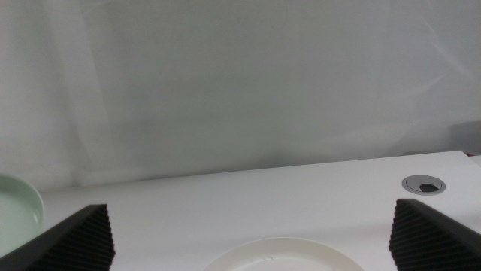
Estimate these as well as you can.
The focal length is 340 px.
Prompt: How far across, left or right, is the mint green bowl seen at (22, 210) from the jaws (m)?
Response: left: 0.270

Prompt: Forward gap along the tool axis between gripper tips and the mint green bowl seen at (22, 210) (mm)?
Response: 254

